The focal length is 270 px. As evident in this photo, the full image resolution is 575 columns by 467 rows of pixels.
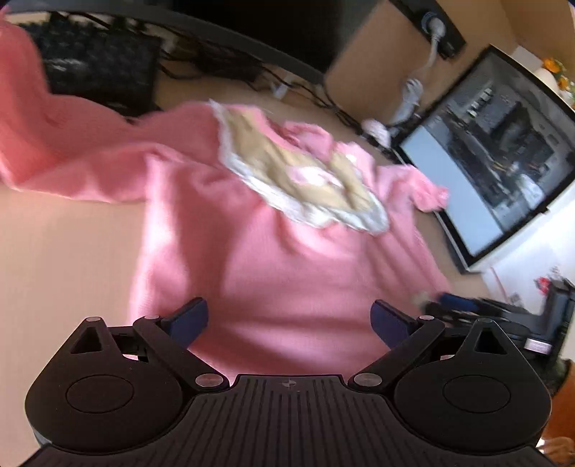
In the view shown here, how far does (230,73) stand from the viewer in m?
0.367

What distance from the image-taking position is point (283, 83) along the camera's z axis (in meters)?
0.411

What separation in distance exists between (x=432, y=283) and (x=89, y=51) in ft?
1.490

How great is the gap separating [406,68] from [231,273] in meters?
0.595

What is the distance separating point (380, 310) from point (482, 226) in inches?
16.61

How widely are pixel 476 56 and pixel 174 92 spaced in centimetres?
69.9

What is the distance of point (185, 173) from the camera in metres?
0.172

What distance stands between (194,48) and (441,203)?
0.523 m

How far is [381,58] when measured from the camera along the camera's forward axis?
445mm

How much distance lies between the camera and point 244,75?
15.04 inches

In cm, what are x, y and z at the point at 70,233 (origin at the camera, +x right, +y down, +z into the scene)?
(-12.3, -0.5, 12.4)

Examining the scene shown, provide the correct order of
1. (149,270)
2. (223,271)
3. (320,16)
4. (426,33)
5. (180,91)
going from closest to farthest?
(149,270)
(223,271)
(320,16)
(180,91)
(426,33)

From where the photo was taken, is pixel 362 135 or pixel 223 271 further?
pixel 362 135

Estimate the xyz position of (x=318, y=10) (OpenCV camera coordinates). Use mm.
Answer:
(39, -244, 209)

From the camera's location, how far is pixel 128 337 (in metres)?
0.084

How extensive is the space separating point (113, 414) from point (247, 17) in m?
0.304

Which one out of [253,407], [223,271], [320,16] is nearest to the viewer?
[253,407]

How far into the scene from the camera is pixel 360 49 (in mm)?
422

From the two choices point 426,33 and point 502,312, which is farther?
point 426,33

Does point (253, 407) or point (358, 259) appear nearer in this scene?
point (253, 407)

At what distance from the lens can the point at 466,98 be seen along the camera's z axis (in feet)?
1.413

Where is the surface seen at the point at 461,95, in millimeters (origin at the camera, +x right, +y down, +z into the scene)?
(397, -322, 438)

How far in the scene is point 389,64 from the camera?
460 millimetres
